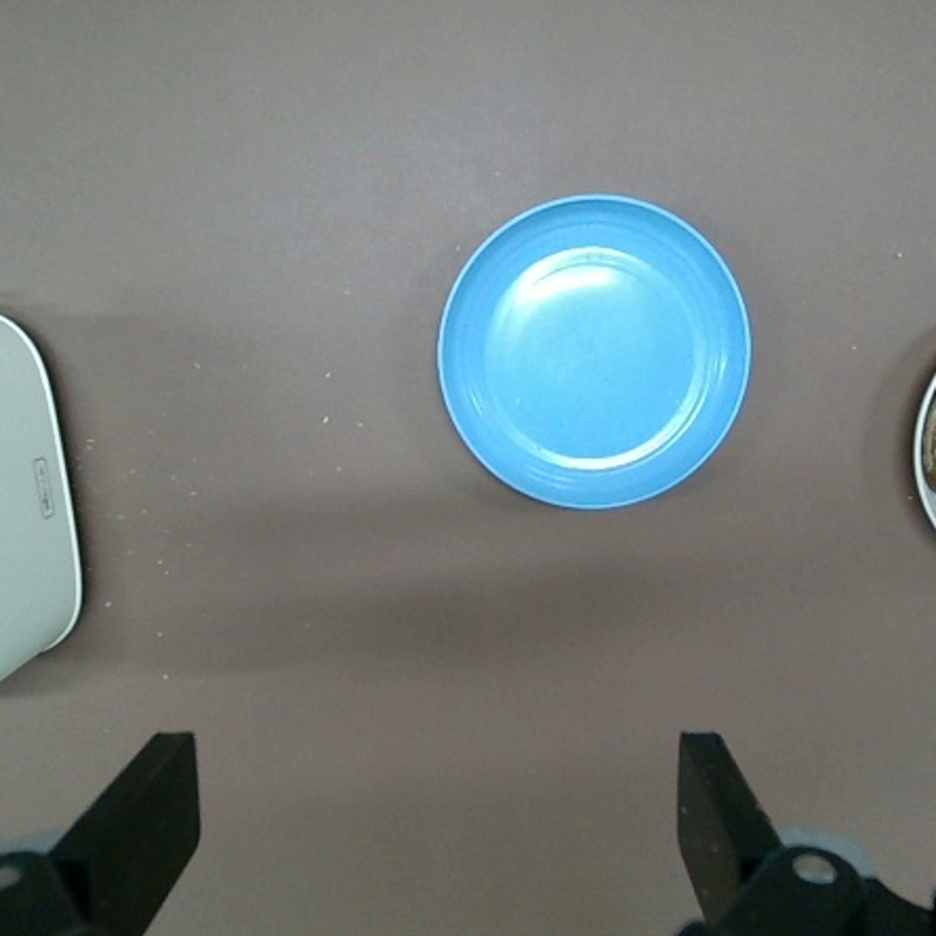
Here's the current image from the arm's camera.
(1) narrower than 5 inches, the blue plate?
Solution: No.
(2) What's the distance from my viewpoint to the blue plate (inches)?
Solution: 21.1
